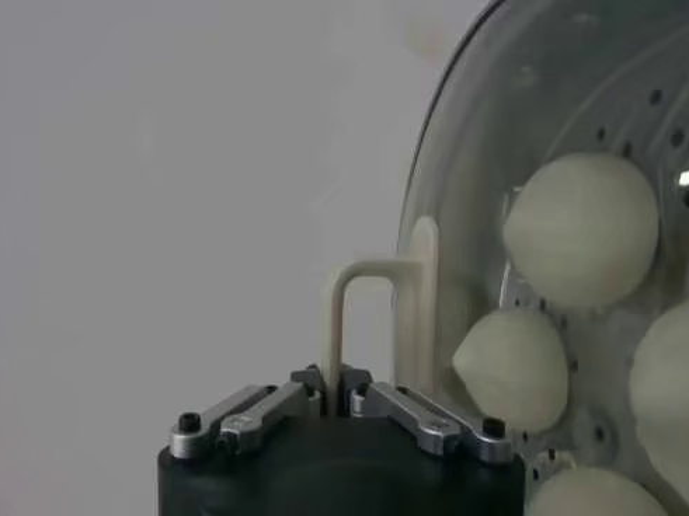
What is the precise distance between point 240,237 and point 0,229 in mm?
257

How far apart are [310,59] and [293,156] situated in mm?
118

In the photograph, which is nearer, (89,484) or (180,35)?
(89,484)

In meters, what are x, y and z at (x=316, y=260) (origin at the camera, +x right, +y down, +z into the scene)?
(-0.032, 0.002, 0.507)

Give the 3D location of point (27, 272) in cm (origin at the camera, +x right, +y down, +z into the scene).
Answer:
(-33.8, 1.6, 46.6)

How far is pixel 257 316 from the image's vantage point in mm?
490

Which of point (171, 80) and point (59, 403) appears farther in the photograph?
point (171, 80)

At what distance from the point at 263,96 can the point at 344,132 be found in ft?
0.334

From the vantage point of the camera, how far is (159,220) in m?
0.492

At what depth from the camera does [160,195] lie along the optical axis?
19.52 inches

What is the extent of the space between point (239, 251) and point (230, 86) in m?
0.191

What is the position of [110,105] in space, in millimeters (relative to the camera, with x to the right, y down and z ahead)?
(-263, -170, 500)

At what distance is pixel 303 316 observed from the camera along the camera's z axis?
496 mm

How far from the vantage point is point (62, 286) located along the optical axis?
469 mm

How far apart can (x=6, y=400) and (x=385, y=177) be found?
46.9 centimetres

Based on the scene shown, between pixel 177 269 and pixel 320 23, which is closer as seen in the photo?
pixel 177 269

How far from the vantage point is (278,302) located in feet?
1.624

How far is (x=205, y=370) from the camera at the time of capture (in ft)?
1.556

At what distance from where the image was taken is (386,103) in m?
0.542

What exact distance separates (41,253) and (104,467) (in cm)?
23.4

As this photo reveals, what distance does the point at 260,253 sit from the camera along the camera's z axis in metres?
0.500
